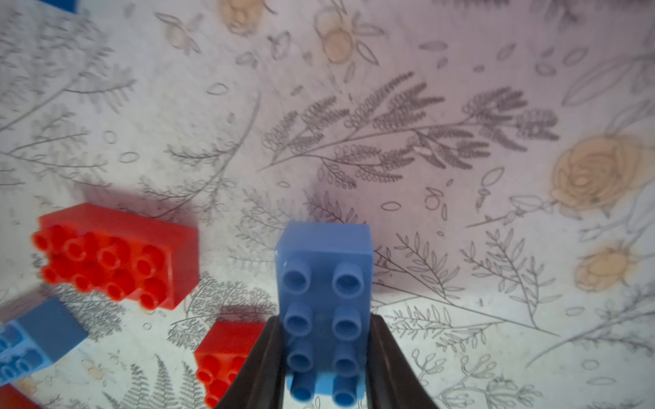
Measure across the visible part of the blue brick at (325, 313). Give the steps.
Physical span ≈ 3.2 cm
Edge pixels: (279, 312), (369, 315)
Span in the image = √((369 - 279)² + (315 - 312)²) = 90 px
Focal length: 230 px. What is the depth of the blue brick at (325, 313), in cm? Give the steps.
Distance = focal length × physical span / span in the image = 230 × 3.2 / 90 = 8.2 cm
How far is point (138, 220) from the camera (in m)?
0.111
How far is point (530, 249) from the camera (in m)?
0.094
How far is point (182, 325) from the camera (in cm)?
13.3
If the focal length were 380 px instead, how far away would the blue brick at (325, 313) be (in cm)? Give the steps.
Distance = focal length × physical span / span in the image = 380 × 3.2 / 90 = 13.5 cm
